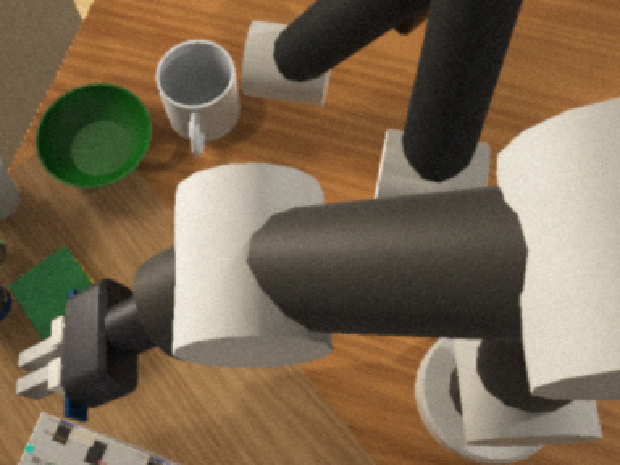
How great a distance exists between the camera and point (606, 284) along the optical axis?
0.955 feet

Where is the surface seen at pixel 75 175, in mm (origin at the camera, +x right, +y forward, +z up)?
(-270, 806, 66)

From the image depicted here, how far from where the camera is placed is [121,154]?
824 millimetres

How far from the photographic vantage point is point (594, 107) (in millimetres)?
314

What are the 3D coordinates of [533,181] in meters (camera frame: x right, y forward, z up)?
(0.096, 0.325, 0.022)

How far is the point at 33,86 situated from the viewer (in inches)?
58.85

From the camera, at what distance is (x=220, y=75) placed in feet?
2.782

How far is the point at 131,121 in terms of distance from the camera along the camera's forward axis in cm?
83.0

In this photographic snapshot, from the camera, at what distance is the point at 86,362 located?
1.642 feet

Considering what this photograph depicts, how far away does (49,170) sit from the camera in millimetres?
780

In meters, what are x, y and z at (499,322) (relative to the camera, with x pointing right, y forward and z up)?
(0.086, 0.343, -0.041)

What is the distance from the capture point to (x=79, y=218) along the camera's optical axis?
80.0cm
